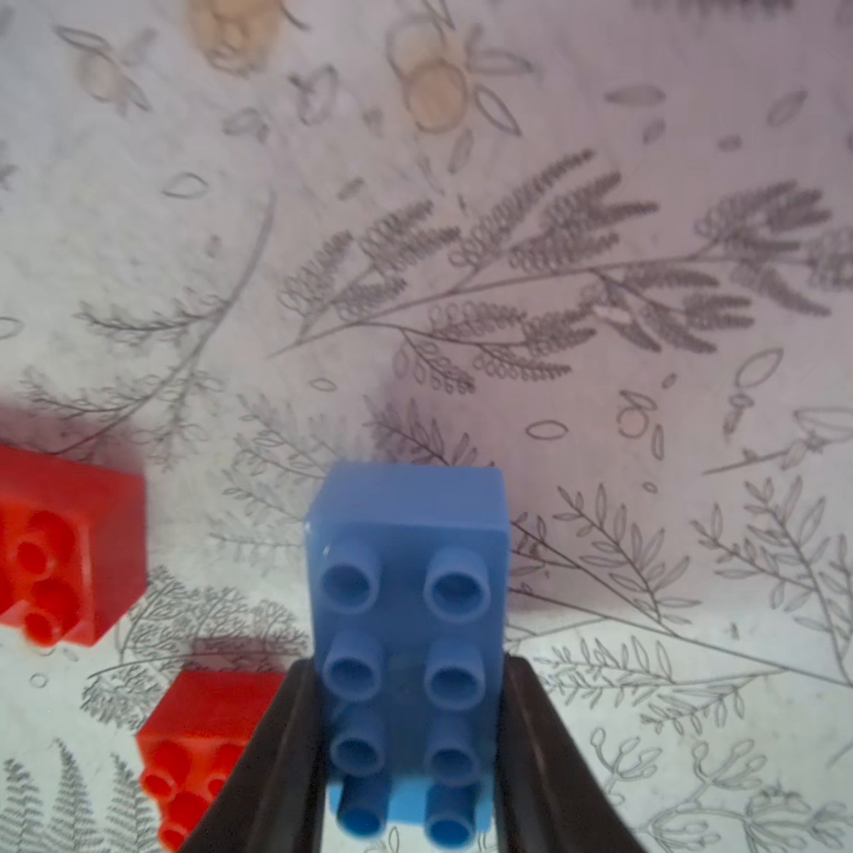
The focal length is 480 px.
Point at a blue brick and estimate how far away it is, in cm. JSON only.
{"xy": [407, 528], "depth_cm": 7.4}
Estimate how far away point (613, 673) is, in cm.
11.1
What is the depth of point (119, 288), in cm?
10.0
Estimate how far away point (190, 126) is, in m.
0.089
